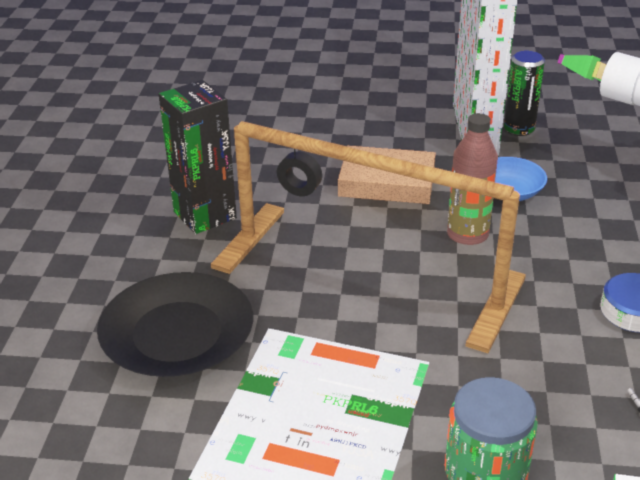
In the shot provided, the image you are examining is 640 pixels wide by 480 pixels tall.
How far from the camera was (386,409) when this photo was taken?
43.82 inches

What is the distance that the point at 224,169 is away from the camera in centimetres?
135.9

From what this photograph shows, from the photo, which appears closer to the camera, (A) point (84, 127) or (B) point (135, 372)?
(B) point (135, 372)

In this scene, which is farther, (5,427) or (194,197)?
(194,197)

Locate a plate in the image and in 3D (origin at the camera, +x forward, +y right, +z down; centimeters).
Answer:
[175, 324], at (123.0, -18.6, 10.9)

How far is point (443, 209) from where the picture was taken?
1432 millimetres

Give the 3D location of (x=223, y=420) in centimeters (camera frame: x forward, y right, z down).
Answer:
(110.3, -11.1, 20.8)

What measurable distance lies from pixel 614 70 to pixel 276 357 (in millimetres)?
642

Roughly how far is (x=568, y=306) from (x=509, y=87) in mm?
457

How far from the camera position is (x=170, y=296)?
4.161 feet

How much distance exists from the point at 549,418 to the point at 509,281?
23.3 centimetres

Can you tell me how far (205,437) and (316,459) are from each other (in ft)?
0.427

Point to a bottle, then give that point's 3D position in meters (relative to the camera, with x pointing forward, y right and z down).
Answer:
(477, 164), at (1.282, 0.211, -0.101)

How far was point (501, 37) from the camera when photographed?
1.402m

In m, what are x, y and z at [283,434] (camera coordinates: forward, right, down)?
(1.085, -0.041, 0.221)

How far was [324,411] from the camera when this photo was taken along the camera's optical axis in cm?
111.2

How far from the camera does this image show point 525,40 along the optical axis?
6.195ft

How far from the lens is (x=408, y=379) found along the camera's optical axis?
1151 mm

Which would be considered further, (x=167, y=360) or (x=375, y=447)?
(x=167, y=360)
